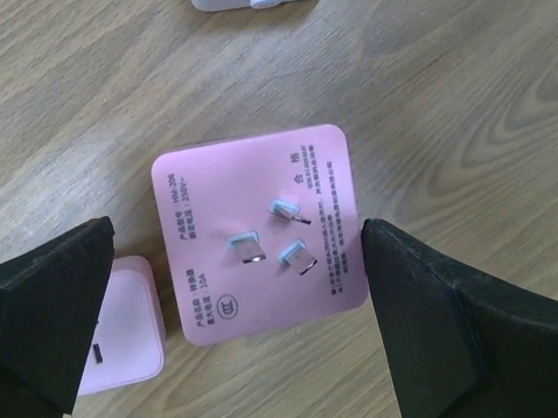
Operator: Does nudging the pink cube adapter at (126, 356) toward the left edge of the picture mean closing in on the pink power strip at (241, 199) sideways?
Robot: no
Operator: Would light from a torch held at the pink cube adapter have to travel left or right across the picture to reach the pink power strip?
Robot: right
